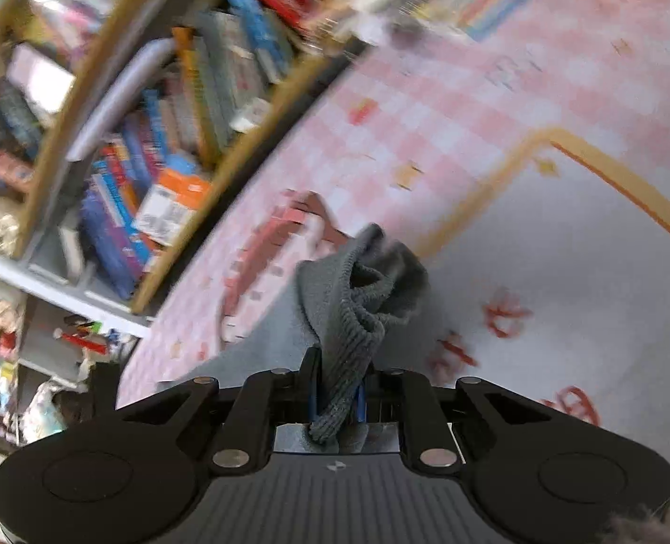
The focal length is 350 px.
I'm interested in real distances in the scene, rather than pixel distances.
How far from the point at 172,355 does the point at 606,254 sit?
1.748 ft

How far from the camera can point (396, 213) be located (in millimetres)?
254

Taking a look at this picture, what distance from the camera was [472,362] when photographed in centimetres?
16.8

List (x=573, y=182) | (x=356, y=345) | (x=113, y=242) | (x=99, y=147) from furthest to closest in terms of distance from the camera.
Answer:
(x=113, y=242)
(x=99, y=147)
(x=573, y=182)
(x=356, y=345)

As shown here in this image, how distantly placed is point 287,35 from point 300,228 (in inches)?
13.95

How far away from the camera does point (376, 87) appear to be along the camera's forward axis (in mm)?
356

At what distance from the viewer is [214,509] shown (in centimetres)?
4.3

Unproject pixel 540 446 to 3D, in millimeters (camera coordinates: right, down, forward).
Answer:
(40, 34, 53)

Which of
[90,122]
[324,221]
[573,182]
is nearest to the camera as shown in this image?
[573,182]

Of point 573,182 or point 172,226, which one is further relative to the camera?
point 172,226

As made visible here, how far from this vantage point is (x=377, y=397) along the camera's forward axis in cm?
9.2

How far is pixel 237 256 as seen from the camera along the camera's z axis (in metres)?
0.438

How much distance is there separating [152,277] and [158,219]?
0.133 meters

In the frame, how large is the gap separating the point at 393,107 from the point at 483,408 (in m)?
0.312

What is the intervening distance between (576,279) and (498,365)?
0.057 m

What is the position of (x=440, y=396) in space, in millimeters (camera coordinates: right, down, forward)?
(28, 33, 87)

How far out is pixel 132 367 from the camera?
25.98 inches

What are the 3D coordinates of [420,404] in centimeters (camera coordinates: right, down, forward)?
(2.0, 3.1, 7.6)

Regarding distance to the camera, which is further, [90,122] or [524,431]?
[90,122]

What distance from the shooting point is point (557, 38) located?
0.192 metres

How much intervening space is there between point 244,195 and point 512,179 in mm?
401

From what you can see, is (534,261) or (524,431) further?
(534,261)

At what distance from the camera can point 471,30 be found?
0.846 ft
